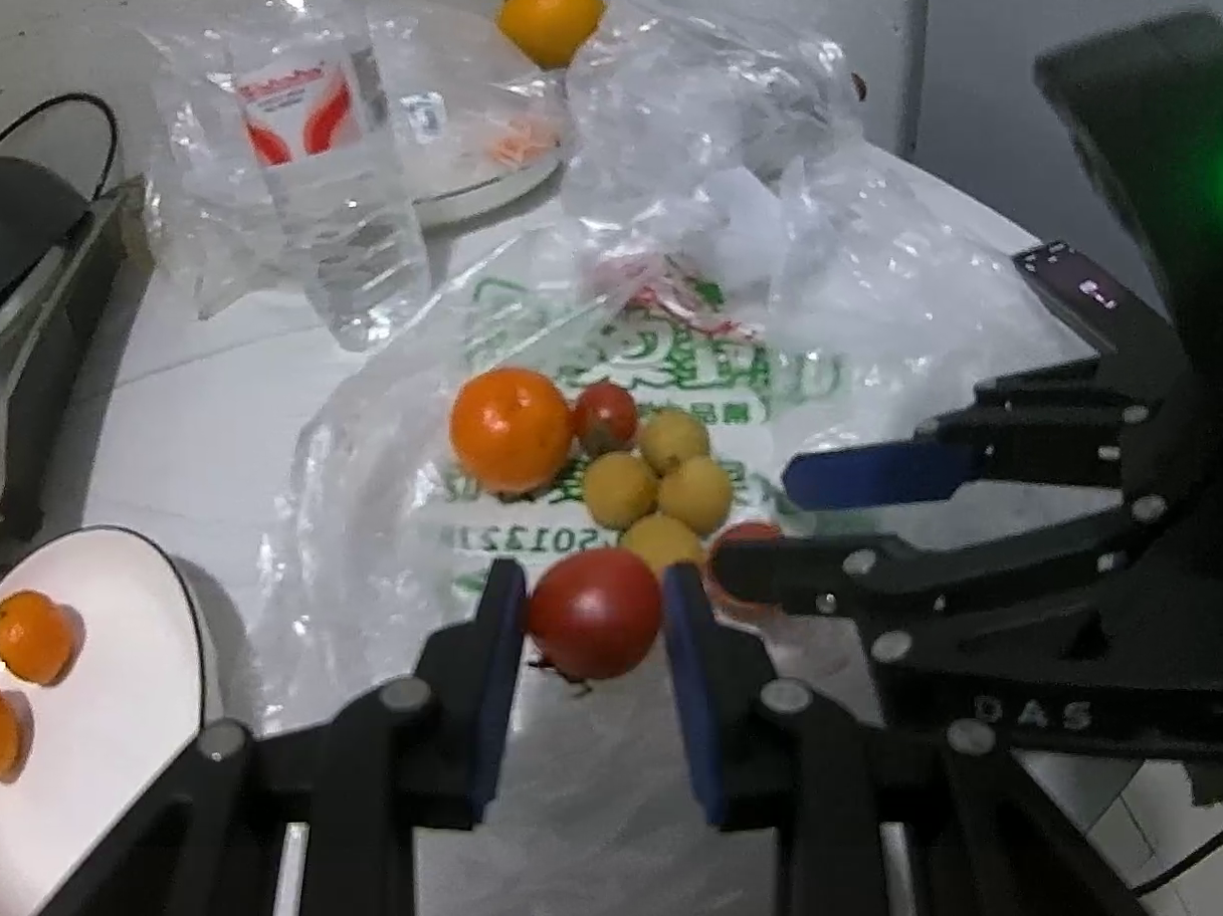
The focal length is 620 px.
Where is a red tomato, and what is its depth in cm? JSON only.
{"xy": [596, 605], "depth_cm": 11.4}
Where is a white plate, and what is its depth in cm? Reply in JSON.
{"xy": [128, 705], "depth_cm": 16.4}
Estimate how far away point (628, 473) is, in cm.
20.3
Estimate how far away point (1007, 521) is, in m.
0.186
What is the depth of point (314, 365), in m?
0.306
